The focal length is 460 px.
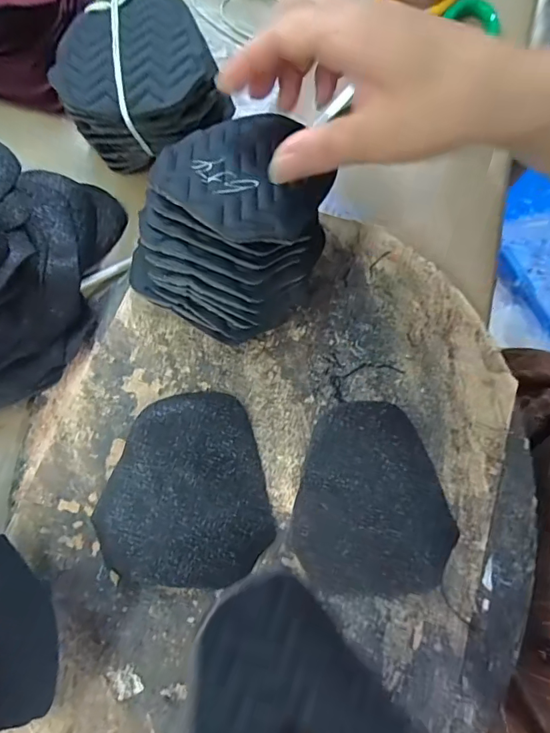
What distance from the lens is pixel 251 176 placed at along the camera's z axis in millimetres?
255

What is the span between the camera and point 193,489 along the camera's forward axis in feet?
0.798

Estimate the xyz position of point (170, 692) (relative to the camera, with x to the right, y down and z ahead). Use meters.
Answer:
(-0.052, 0.162, 0.212)

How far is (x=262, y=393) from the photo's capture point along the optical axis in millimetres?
274

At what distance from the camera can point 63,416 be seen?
0.853 feet

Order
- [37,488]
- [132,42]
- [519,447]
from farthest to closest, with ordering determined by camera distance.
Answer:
[132,42] > [519,447] > [37,488]

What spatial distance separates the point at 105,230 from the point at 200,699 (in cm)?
28.1

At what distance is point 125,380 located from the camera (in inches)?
10.63

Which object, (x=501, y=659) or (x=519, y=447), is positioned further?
(x=519, y=447)

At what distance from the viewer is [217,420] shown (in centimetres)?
25.7

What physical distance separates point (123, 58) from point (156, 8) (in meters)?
0.047

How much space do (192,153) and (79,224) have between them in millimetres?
96

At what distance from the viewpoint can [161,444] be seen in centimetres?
24.8

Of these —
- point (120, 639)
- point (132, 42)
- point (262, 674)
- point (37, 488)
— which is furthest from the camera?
point (132, 42)

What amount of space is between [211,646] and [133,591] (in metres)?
0.102

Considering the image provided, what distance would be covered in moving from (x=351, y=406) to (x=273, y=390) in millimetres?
47

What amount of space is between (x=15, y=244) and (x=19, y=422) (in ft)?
0.334

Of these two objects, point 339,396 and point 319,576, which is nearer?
point 319,576

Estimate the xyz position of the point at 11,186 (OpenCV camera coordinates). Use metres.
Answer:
(-0.148, -0.098, 0.268)

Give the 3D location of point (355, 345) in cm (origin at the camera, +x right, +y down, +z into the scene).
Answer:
(4.9, -1.1, 28.9)

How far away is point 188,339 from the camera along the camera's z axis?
0.283m

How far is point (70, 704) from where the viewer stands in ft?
0.676

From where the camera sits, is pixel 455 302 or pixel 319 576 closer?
pixel 319 576
